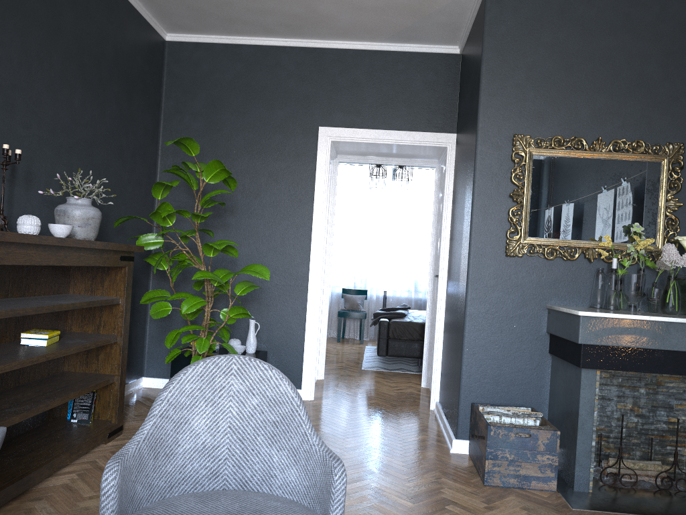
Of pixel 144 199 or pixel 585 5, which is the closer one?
pixel 585 5

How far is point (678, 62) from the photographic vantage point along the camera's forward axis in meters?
3.71

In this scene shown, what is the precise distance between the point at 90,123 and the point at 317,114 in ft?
6.03

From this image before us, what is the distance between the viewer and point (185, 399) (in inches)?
71.0

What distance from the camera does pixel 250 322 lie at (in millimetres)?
4738

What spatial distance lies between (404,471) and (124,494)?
6.74 feet

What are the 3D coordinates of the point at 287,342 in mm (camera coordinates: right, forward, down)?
(-464, 4985, 637)

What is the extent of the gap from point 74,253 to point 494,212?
2450 millimetres

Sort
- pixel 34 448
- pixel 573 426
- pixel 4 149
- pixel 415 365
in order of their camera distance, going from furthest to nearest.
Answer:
pixel 415 365, pixel 573 426, pixel 34 448, pixel 4 149

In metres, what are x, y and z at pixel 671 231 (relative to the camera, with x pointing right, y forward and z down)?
(2.03, 3.67, -0.22)

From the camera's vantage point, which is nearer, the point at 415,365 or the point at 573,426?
the point at 573,426

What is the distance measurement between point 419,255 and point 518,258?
567 centimetres

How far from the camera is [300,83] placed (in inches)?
197

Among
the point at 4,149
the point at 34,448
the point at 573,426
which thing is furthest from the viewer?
the point at 573,426

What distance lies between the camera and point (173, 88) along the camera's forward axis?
199 inches

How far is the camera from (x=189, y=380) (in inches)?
71.6

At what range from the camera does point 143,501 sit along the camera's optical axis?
5.52 feet

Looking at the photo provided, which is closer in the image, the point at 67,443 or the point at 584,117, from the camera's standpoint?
the point at 67,443

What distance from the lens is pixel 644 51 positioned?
146 inches

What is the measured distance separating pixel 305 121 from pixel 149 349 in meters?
2.34

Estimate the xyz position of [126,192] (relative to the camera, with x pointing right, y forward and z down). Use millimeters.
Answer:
(-1637, 4487, -560)

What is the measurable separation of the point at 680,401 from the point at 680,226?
42.3 inches

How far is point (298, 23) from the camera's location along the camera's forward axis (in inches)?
183
